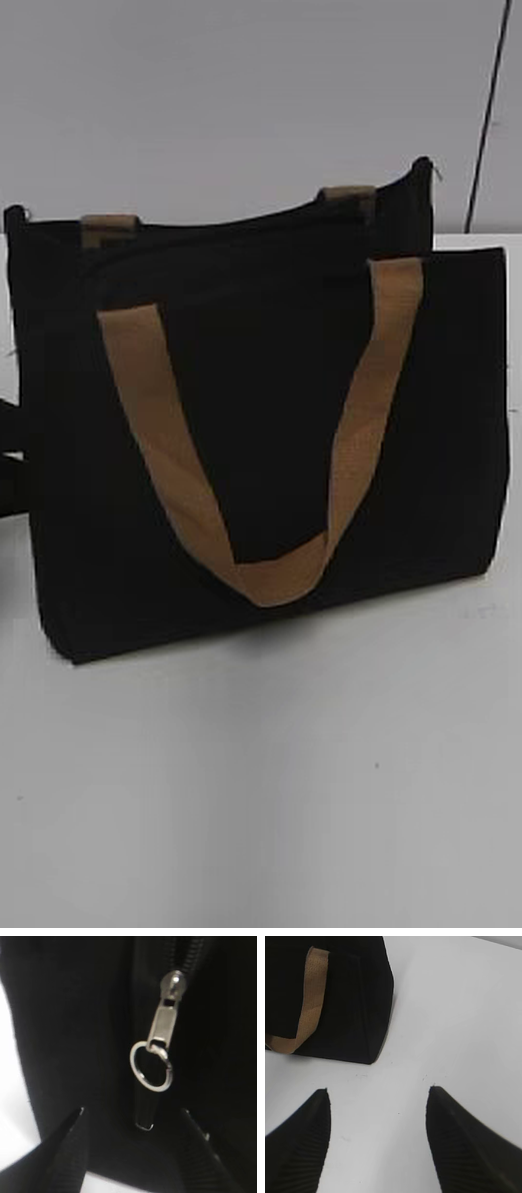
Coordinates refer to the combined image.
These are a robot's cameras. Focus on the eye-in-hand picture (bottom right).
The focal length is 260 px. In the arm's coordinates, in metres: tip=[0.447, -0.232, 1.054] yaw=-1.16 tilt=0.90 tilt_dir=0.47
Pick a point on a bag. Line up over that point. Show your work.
Bag: pixel (316, 995)
Going straight down, the gripper lands at: (389, 1163)
Error right in the picture ~ -0.085 m
Error up in the picture ~ 0.188 m
Picture right, in the arm's axes = (cos(yaw), sin(yaw)) = (cos(-1.16), sin(-1.16)) = (0.399, -0.917)
Picture up, in the arm's axes = (-sin(yaw), cos(yaw)) = (0.917, 0.399)
Move = error right * picture right + error up * picture up = -0.085 * (0.399, -0.917) + 0.188 * (0.917, 0.399) = (0.138, 0.153) m
Goal = tip + move = (0.447, -0.232) + (0.138, 0.153) = (0.585, -0.079) m
Length of the move = sqrt(0.138**2 + 0.153**2) = 0.206 m
Lined up before the move (within 0.02 m)? 0.206 >= 0.02, so no
